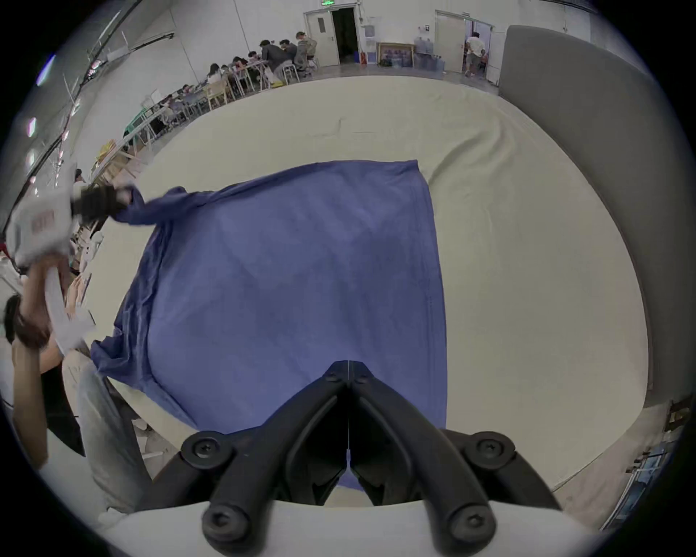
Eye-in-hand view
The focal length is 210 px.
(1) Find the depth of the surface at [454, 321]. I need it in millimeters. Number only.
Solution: 190
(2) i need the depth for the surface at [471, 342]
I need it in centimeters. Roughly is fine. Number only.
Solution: 18
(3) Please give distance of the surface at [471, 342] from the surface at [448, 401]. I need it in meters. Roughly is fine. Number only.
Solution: 0.06
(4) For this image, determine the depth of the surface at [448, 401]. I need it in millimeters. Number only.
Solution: 158
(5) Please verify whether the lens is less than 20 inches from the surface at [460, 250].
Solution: yes
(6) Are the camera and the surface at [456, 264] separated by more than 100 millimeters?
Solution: yes
